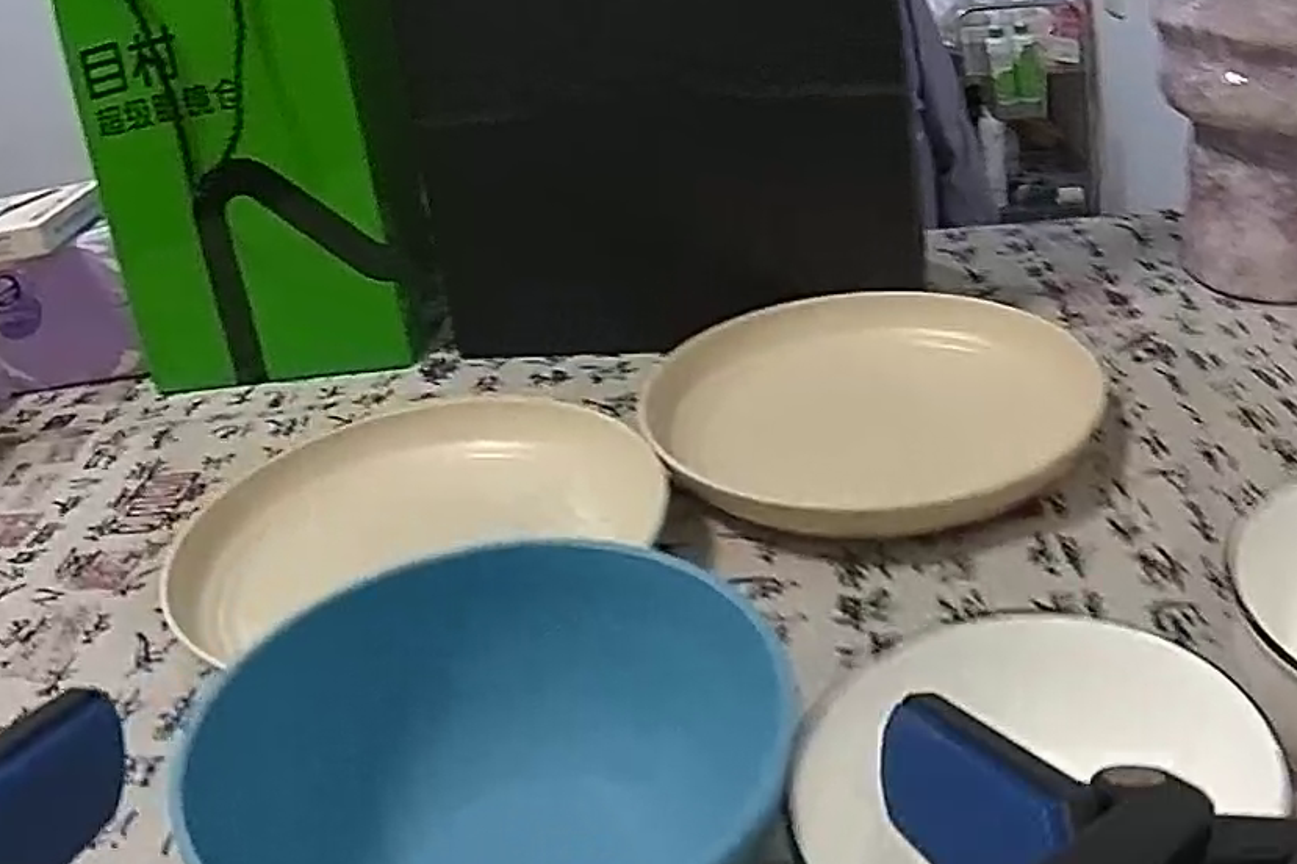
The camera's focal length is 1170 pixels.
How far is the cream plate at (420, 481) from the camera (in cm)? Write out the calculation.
Actual span ≈ 20.3 cm
Opposite edges: (163, 579), (643, 441)
Apparent span = √((643 − 163)² + (579 − 441)²) = 499 px
Depth = focal length × actual span / apparent span = 1170 × 20.3 / 499 = 47.6 cm
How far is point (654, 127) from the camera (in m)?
0.563
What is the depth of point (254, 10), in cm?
59.1
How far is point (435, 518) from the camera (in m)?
0.498
